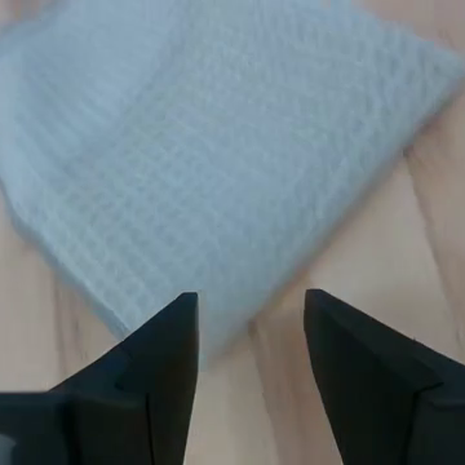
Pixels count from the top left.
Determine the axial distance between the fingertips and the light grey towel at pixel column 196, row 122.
0.101 meters
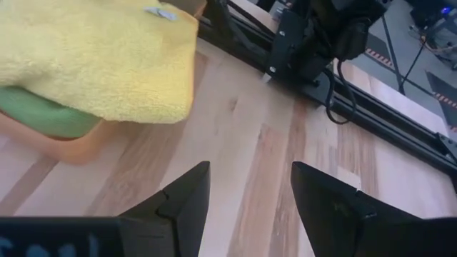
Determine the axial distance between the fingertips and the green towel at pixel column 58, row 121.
0.063 meters
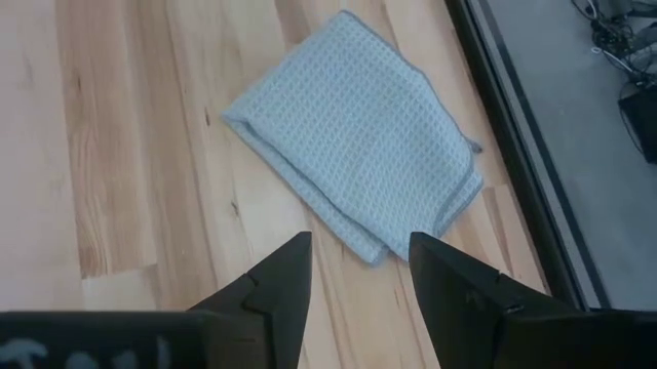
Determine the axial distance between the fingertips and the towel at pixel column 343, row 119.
0.218 meters
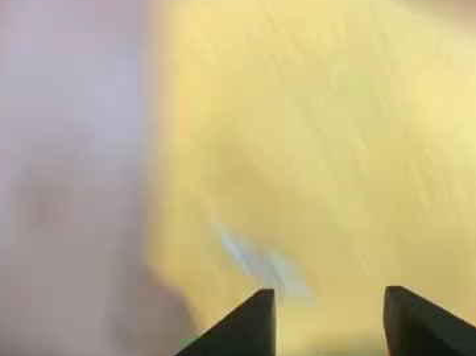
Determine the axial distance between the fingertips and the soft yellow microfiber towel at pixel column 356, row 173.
0.117 meters
